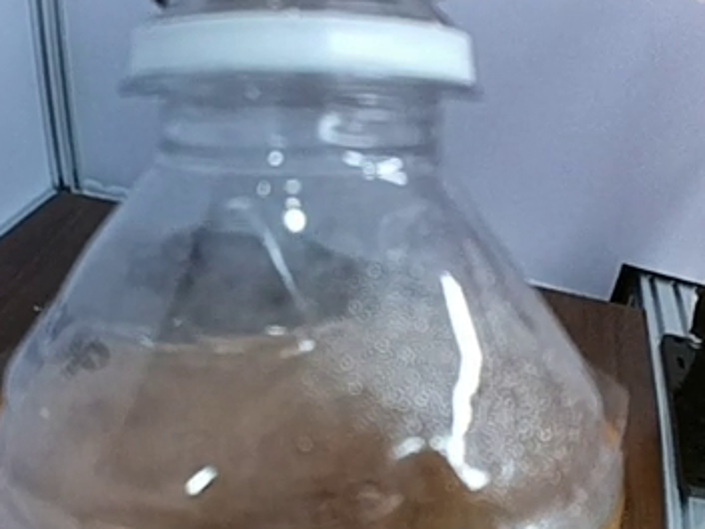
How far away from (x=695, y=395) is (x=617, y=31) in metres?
0.35

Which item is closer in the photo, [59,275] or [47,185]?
[59,275]

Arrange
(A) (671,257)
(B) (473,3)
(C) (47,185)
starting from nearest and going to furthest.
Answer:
(B) (473,3) < (A) (671,257) < (C) (47,185)

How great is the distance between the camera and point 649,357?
608mm

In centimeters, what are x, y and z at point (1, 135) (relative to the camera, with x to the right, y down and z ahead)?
(-40.6, -15.5, 70.1)

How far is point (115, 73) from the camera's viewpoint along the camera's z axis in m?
0.76

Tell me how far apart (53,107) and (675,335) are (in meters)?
0.77

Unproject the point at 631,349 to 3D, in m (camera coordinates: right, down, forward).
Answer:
(0.273, 0.080, 0.615)

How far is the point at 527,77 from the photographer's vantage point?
0.65m

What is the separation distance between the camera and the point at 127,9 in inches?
28.15

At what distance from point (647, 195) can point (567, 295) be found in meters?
0.14

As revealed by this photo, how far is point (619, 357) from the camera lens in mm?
603

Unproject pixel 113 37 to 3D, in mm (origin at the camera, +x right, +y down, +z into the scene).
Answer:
(-279, -274, 735)

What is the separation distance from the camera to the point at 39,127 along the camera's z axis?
0.77 metres

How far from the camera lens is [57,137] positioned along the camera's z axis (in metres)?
0.80

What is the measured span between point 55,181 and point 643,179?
72.0 centimetres

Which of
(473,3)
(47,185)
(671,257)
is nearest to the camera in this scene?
(473,3)

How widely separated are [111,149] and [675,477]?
2.390 feet

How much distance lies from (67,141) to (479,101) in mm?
516

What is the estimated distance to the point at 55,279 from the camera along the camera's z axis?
2.079 feet

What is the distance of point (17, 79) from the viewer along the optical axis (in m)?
0.71
